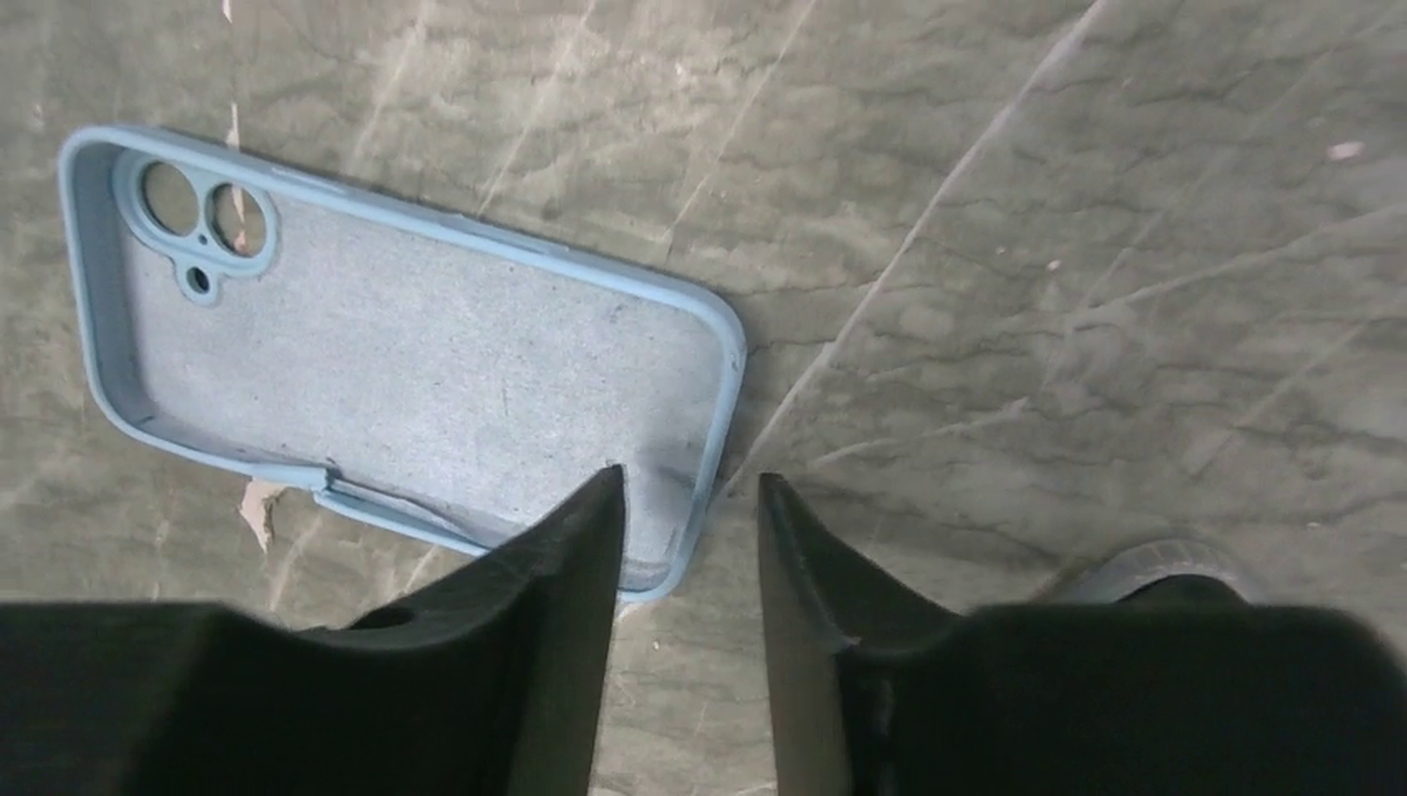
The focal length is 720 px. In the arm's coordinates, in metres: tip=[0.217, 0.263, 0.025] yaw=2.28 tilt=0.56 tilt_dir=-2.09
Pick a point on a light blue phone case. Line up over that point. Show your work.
Light blue phone case: at (412, 365)
Going straight down, the gripper lands at: (700, 464)
Error right in the image ≈ -0.068 m
Error up in the image ≈ 0.019 m
Image right, in the arm's axes = (cos(yaw), sin(yaw)) = (cos(2.28), sin(2.28)) = (-0.651, 0.759)
Image up, in the arm's axes = (-sin(yaw), cos(yaw)) = (-0.759, -0.651)
Move = error right × image right + error up × image up = -0.068 × (-0.651, 0.759) + 0.019 × (-0.759, -0.651) = (0.030, -0.064) m
Target = tip + move = (0.217, 0.263) + (0.030, -0.064) = (0.247, 0.199) m
Distance to move = √(0.030² + (-0.064)²) = 0.071 m
Already lined up (within 0.02 m)? 0.071 ≥ 0.02, so no
